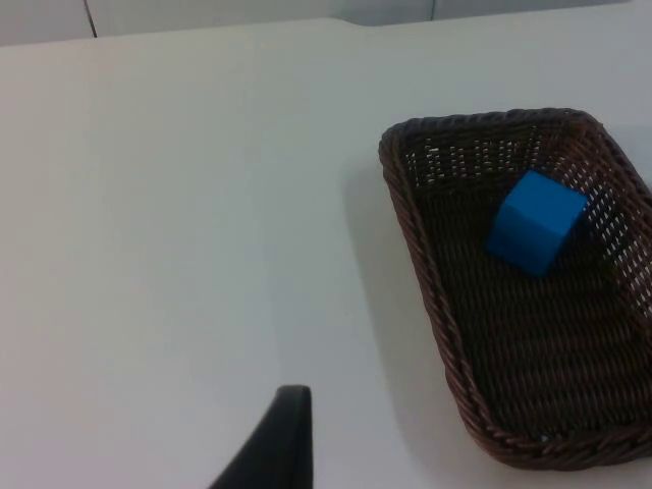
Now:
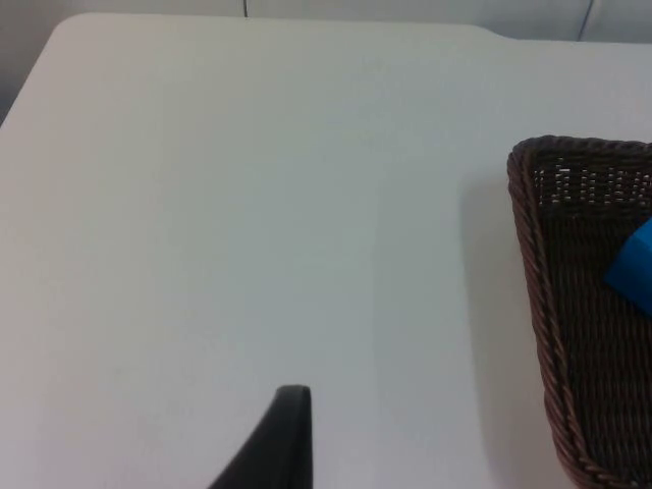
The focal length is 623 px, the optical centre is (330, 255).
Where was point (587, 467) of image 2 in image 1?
[494, 434]
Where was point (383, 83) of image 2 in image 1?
[248, 87]
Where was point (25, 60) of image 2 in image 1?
out of view
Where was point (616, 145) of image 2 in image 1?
[477, 118]
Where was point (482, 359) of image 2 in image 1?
[385, 346]
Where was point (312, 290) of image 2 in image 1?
[207, 310]
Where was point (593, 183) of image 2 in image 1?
[462, 158]
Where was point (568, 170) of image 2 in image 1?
[437, 149]
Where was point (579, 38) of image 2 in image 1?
[430, 18]
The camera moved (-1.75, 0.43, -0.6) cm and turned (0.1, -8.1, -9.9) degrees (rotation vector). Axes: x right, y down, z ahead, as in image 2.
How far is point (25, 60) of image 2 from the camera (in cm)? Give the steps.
In image 1: out of view, so can't triangulate
Estimated depth ≈ 77.4 cm
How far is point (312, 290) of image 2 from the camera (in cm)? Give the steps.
In image 1: (207, 310)
Lens distortion: small
With the camera's turn undone = (207, 310) rotated by (-0.1, 8.1, 9.9) degrees = (289, 296)
Disparity in x = 289 − 312 = -23 px
Pixels from centre = 289 − 330 = -41 px
Depth = (focal length × move right − pixels from centre × move ahead) ÷ disparity = (623 × (-1.75) − (-41) × (-0.6)) ÷ (-23) = (-1090.25 − 24.6) ÷ (-23) = -1114.85 ÷ (-23) = 48.5 cm
